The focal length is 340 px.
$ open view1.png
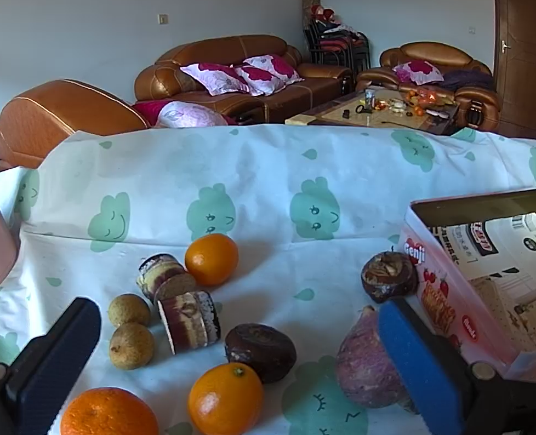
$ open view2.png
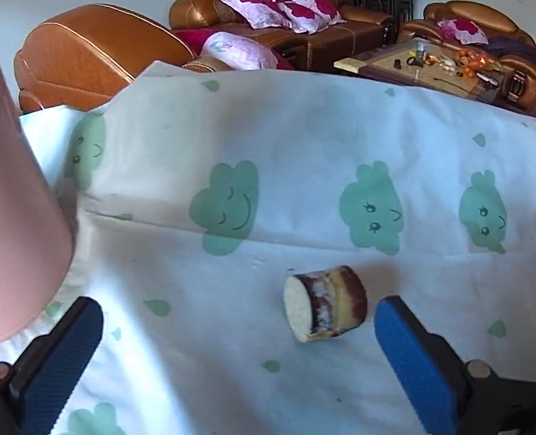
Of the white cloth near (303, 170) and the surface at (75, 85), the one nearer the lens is the white cloth near (303, 170).
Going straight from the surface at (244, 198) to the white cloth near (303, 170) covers 4 cm.
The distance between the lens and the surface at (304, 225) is 21 cm.
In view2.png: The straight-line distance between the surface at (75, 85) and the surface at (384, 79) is 128 cm.
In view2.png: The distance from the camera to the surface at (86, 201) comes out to 21 cm.
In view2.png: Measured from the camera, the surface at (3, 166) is 13 cm away.
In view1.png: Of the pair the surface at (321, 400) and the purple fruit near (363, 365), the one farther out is the surface at (321, 400).
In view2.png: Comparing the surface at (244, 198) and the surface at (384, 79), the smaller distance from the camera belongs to the surface at (244, 198).
